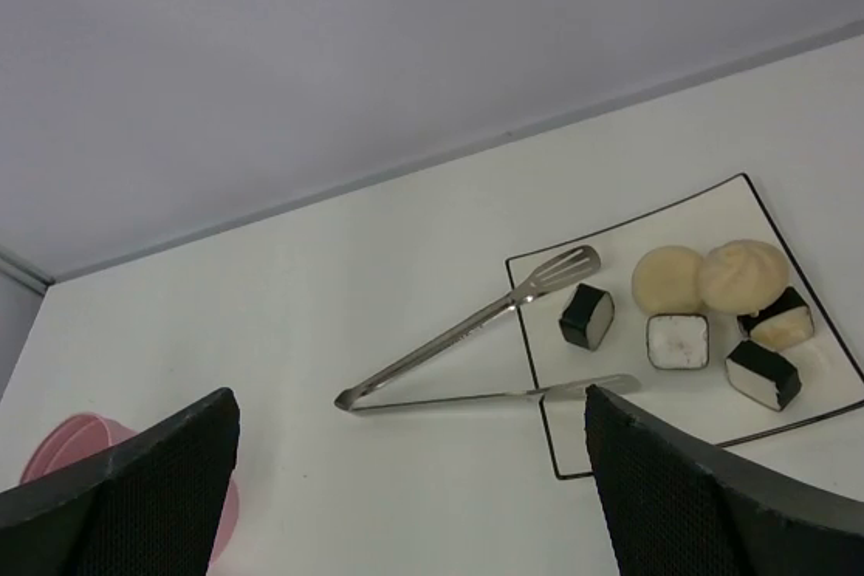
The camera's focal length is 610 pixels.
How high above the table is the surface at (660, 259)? about 0.045 m
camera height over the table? about 0.465 m
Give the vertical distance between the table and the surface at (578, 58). about 0.054 m
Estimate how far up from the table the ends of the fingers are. about 0.342 m
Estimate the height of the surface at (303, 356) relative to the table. about 0.000 m
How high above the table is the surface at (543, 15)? about 0.113 m
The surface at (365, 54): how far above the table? about 0.144 m
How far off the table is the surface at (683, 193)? about 0.000 m
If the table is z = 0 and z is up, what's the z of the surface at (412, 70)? about 0.109 m
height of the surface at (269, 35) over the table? about 0.203 m
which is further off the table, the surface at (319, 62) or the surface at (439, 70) the surface at (319, 62)
